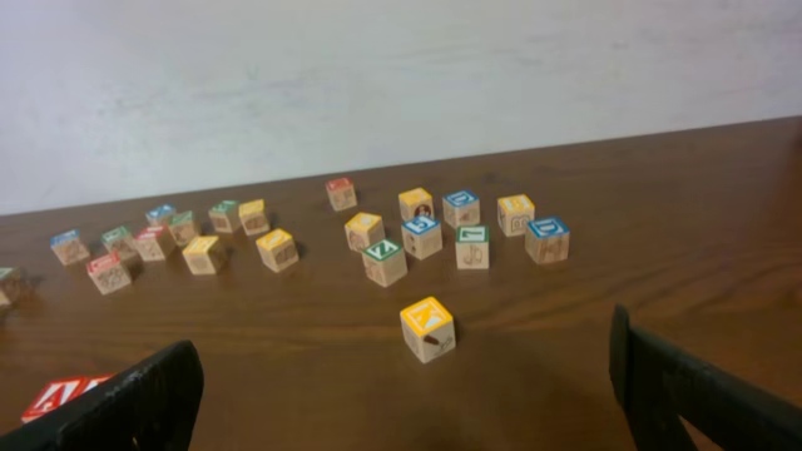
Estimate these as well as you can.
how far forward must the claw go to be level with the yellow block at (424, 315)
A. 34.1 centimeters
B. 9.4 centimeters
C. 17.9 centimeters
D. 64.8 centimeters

C

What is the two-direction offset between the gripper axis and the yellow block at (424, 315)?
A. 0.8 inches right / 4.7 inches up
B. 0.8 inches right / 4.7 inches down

B

